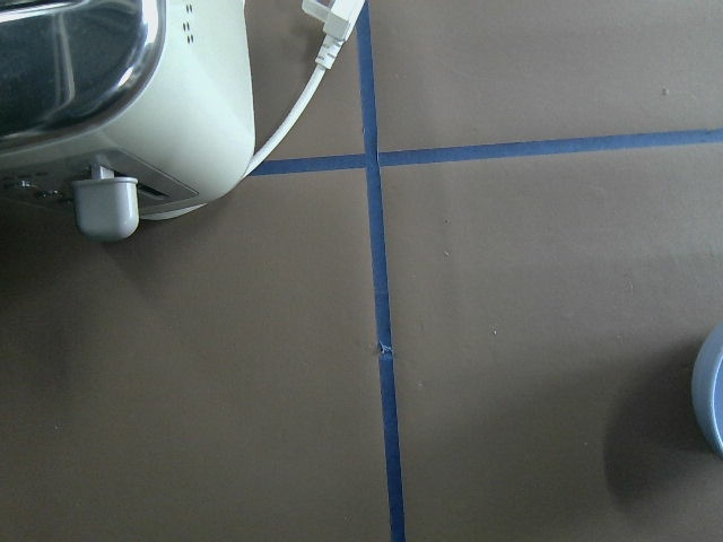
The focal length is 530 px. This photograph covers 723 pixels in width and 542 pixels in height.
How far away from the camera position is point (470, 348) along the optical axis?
357 millimetres

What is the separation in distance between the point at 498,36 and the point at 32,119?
0.294 metres

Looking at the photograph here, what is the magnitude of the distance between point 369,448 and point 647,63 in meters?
0.324

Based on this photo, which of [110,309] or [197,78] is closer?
[197,78]

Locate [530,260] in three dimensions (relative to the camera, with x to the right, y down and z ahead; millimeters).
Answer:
(114, -9, 357)

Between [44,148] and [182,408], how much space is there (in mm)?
214

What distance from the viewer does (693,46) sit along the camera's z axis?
1.171ft

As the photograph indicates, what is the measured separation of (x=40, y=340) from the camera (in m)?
0.361

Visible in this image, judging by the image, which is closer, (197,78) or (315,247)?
(197,78)

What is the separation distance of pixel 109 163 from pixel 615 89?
0.320m

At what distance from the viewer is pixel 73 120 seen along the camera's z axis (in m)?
0.188

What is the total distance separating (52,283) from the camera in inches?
14.24

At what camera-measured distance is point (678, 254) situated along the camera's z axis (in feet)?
1.166

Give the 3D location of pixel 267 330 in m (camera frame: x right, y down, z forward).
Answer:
(-0.065, 0.038, 0.359)

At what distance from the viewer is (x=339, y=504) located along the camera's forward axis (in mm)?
355

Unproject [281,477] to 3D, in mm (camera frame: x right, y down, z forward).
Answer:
(-54, 138, 356)

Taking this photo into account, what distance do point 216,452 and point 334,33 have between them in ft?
0.949

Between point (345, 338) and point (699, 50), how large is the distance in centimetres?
31.2

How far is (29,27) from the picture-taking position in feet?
0.599

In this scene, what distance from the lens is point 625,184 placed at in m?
0.357

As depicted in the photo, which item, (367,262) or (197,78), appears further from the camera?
(367,262)
